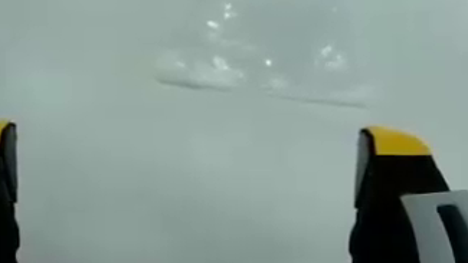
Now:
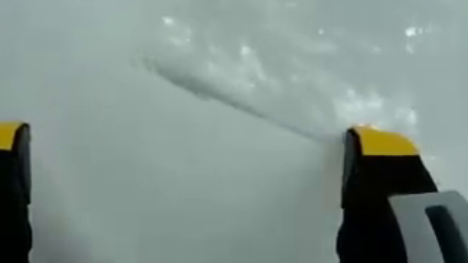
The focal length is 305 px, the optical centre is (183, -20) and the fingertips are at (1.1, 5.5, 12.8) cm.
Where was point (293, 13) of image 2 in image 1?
[238, 48]
